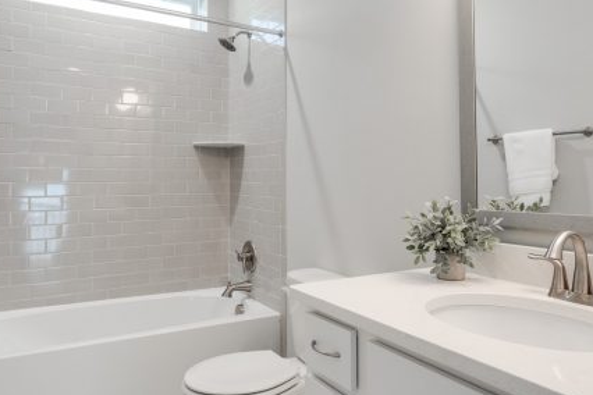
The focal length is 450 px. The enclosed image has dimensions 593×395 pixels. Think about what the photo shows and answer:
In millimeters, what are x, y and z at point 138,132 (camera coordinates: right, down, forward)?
(-1056, -438, 3028)

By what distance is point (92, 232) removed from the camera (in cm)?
293

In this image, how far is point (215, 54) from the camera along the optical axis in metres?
3.25

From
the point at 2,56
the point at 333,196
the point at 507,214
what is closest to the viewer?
the point at 507,214

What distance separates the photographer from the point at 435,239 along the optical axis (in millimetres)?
1312

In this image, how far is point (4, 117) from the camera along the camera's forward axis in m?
2.66

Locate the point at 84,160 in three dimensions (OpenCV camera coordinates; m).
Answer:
(-1.34, -0.24, 2.88)

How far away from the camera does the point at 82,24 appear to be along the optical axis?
2822 mm

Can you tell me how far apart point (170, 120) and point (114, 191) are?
603 mm

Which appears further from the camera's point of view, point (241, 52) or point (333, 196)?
point (241, 52)

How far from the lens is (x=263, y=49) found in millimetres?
2826

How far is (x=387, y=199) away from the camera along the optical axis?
185cm

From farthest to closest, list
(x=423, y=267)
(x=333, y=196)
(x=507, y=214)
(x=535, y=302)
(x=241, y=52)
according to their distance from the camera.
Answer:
(x=241, y=52) → (x=333, y=196) → (x=423, y=267) → (x=507, y=214) → (x=535, y=302)

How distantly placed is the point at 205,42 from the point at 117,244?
1527 mm

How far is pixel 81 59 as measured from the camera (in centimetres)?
283

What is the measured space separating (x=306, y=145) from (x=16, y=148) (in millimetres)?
1731

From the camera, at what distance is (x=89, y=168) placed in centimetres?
289

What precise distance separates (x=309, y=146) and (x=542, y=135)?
1299mm

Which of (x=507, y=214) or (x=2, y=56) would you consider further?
(x=2, y=56)

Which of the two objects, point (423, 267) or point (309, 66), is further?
point (309, 66)

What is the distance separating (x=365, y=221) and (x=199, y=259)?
5.44ft

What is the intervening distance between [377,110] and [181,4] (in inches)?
82.9

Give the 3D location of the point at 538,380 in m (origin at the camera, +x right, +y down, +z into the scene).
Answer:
(0.34, 0.26, 0.65)
